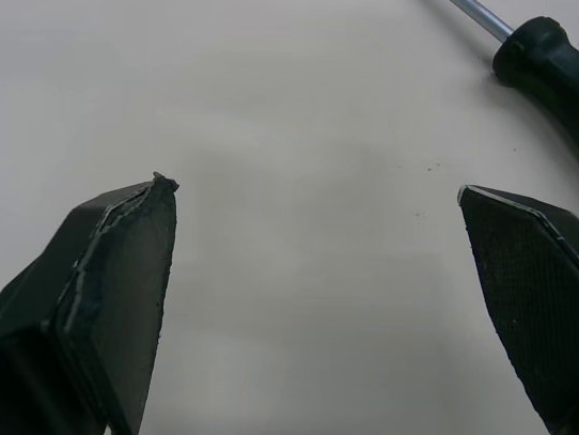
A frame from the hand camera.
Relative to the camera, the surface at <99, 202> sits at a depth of 7.5 cm.
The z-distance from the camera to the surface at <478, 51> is 15.6 cm.
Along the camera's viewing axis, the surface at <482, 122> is 14.7 cm out.
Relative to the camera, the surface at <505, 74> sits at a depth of 14.6 cm.
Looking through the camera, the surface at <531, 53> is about 13.7 cm away.
